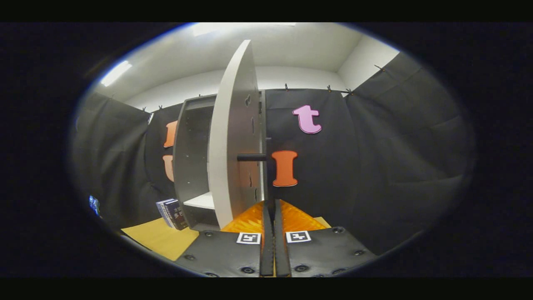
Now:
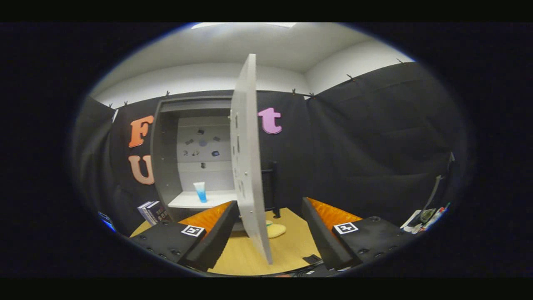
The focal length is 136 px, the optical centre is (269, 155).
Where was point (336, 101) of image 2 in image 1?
[375, 93]
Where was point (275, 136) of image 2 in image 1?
[315, 136]
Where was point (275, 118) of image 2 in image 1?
[313, 116]
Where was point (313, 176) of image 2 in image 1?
[357, 182]
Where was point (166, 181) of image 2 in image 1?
[188, 179]
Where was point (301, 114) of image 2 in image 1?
[341, 111]
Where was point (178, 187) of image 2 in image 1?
[204, 187]
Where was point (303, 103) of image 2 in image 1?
[342, 100]
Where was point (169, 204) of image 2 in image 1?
[185, 202]
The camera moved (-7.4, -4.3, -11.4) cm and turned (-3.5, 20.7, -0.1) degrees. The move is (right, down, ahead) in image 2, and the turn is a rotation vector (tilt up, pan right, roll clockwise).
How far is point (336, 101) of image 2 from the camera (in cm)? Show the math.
Same point in image 1: (375, 93)
Lens distortion: too large to triangulate
Depth by eye ≈ 102.4 cm
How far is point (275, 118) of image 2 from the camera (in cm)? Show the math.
Same point in image 1: (313, 116)
Lens distortion: too large to triangulate
Depth by eye ≈ 112.8 cm
